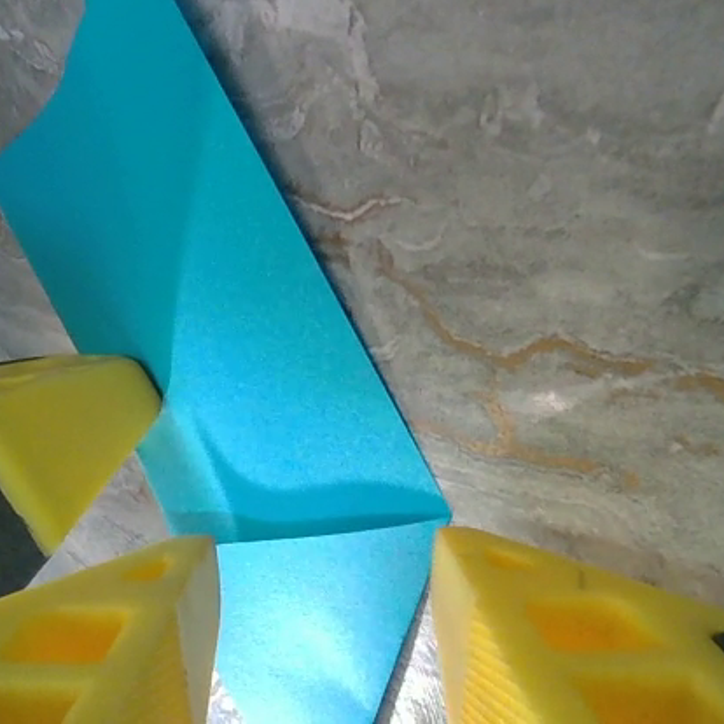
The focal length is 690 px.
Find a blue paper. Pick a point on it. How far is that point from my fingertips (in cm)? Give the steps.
Where the fingertips would meet: pixel (326, 563), depth ≈ 9.3 cm
Blue paper: pixel (144, 207), depth ≈ 12.7 cm
Ahead = object depth - fingertip depth = 12.7 - 9.3 = 3.4 cm
Right of the fingertips ≈ -3.4 cm
Down from the fingertips ≈ -5.4 cm
Total distance = sqrt(ahead^2 + right^2 + down^2) = sqrt(3.4^2 + (-3.4)^2 + (-5.4)^2) = 7.2 cm
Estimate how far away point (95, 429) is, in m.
0.144
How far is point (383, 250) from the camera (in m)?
0.095
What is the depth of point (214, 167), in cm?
11.0
